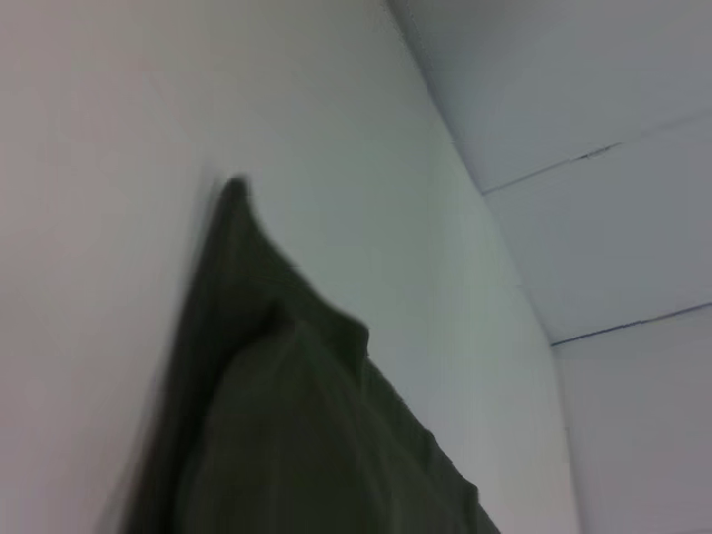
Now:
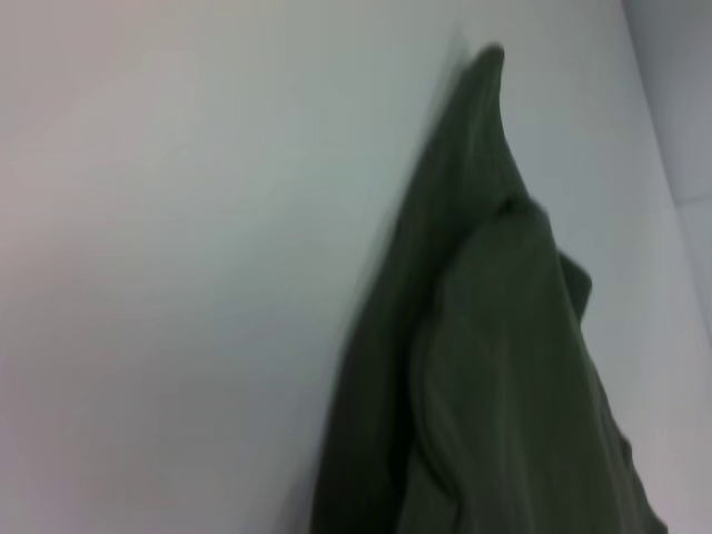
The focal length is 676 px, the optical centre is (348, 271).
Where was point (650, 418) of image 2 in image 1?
[465, 412]
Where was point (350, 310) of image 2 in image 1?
[125, 462]
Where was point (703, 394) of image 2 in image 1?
[531, 363]
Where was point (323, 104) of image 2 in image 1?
[76, 304]
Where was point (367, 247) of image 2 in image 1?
[136, 401]
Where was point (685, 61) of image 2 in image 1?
[466, 81]
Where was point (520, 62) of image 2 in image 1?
[284, 160]
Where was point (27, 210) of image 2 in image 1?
out of view
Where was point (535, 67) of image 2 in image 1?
[303, 155]
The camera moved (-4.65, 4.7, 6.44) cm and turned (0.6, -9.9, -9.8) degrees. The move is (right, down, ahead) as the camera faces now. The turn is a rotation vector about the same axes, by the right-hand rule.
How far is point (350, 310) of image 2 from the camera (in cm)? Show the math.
Same point in image 1: (125, 462)
Lens distortion: small
Corrected for the turn = (125, 462) rotated by (-0.6, 9.9, 9.8) degrees = (220, 432)
Disparity in x = 220 - 350 = -130 px
Pixels from centre = 220 - 348 = -128 px
Depth = (focal length * move right - pixels from centre * move ahead) / disparity = (676 * (-4.65) - (-128) * 6.44) / (-130) = (-3143.4 - (-824.32)) / (-130) = -2319.08 / (-130) = 17.8 cm
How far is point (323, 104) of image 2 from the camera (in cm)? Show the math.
Same point in image 1: (76, 304)
Lens distortion: small
Corrected for the turn = (76, 304) rotated by (-0.6, 9.9, 9.8) degrees = (201, 274)
Disparity in y = 274 - 104 = 170 px
Pixels from centre = 274 - 271 = 3 px
Depth = (focal length * move down - pixels from centre * move ahead) / disparity = (676 * 4.7 - 3 * 6.44) / 170 = (3177.2 - 19.32) / 170 = 3157.88 / 170 = 18.6 cm
